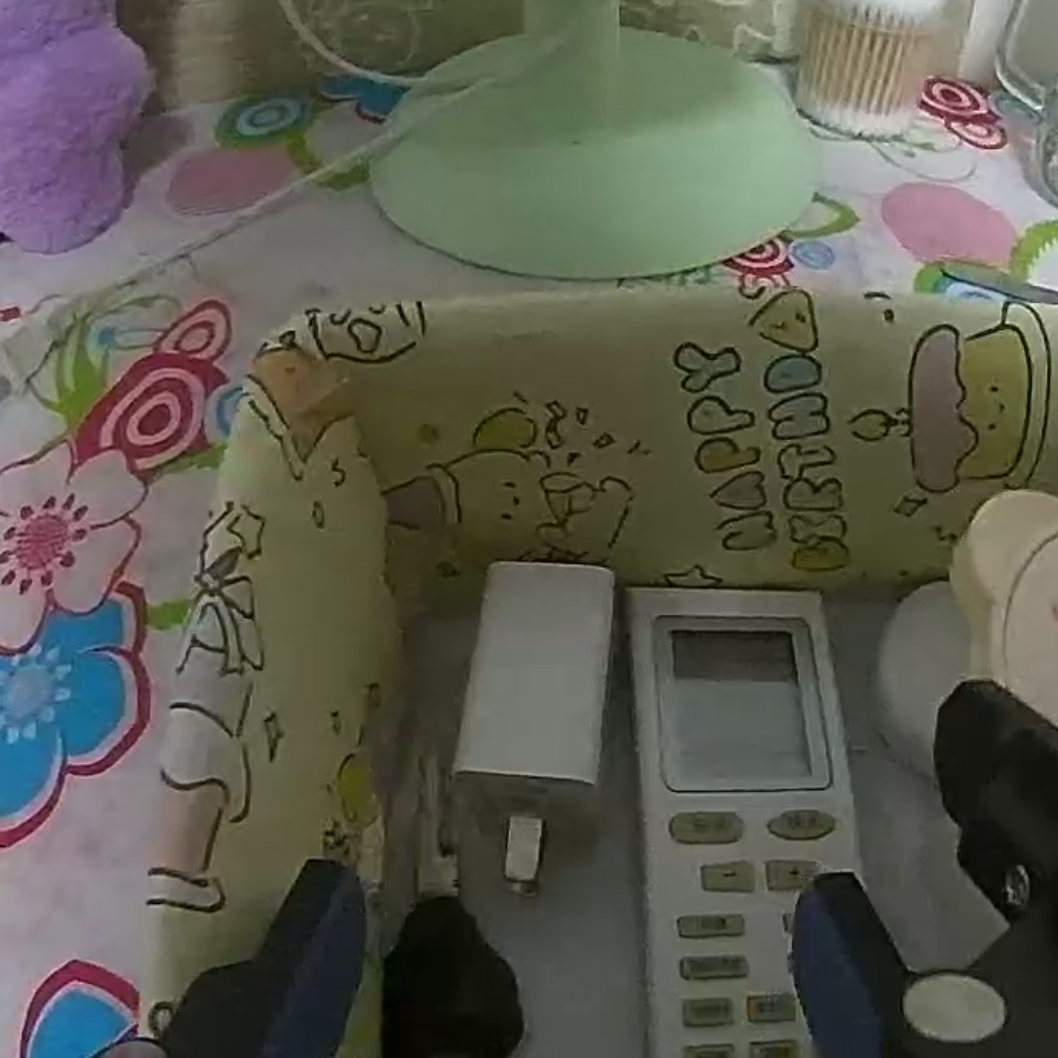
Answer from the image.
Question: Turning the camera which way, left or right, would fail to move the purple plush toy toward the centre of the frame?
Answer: right

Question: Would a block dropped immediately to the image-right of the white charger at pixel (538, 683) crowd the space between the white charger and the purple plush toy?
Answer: no

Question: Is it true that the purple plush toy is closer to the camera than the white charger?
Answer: no

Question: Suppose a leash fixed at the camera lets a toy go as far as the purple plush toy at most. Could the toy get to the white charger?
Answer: yes

